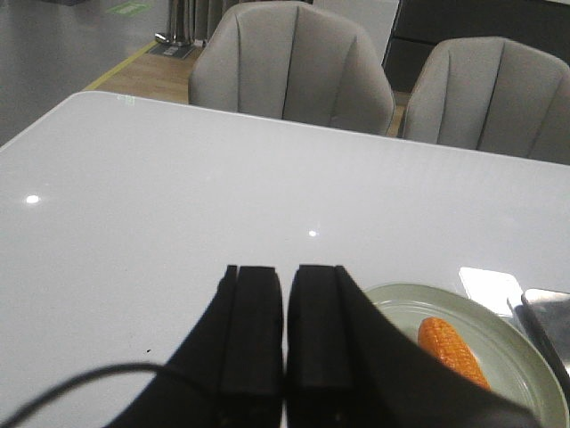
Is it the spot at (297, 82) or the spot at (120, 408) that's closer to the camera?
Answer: The spot at (120, 408)
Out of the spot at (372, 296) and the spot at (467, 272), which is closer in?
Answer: The spot at (372, 296)
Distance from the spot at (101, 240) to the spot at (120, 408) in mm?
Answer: 212 millimetres
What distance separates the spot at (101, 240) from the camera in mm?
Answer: 501 millimetres
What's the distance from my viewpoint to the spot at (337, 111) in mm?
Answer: 1121 millimetres
